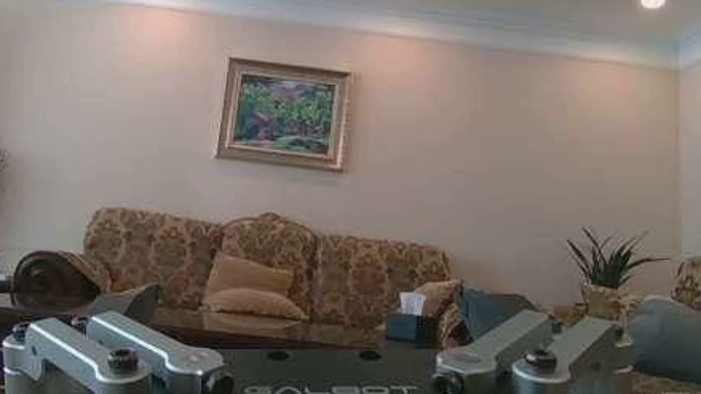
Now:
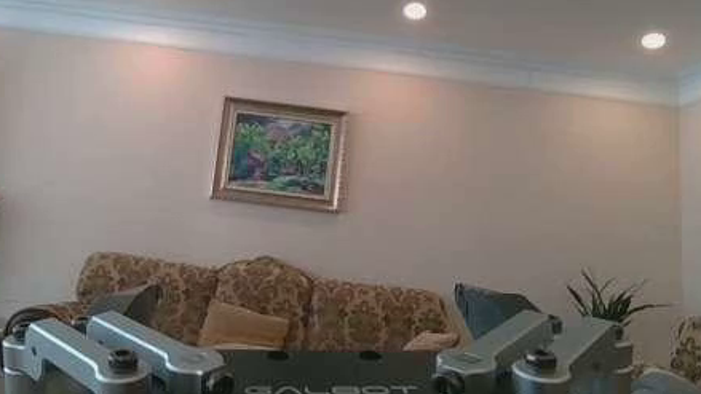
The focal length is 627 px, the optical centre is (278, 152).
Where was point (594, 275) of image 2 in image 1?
[595, 232]
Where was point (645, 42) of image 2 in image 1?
[645, 1]
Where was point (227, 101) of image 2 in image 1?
[232, 62]
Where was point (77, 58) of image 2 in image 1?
[83, 20]
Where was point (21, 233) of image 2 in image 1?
[29, 191]
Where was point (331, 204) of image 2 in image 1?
[334, 163]
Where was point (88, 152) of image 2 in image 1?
[95, 112]
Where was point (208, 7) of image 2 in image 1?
out of view
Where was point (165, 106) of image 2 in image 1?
[170, 67]
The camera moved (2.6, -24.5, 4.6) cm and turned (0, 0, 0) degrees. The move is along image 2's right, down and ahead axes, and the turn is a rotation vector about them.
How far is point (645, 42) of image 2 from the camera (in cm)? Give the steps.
In image 1: (645, 1)
Lens distortion: small
With the camera's turn undone = (645, 1) rotated by (0, 0, 0) degrees = (645, 1)
Shift in y = 1 - 42 = -41 px
Pixels from centre = 1 - 152 = -151 px
Depth = (focal length · move down - pixels from centre · move ahead) / shift = (627 · (-24.5) - (-151) · 4.6) / (-41) = (-15361.5 - (-694.6)) / (-41) = -14666.9 / (-41) = 357.7 cm
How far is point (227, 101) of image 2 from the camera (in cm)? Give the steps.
In image 1: (232, 62)
Lens distortion: small
With the camera's turn undone = (232, 62) rotated by (0, 0, 0) degrees = (232, 62)
Shift in y = 62 - 101 = -39 px
Pixels from centre = 62 - 152 = -90 px
Depth = (focal length · move down - pixels from centre · move ahead) / shift = (627 · (-24.5) - (-90) · 4.6) / (-39) = (-15361.5 - (-414)) / (-39) = -14947.5 / (-39) = 383.3 cm
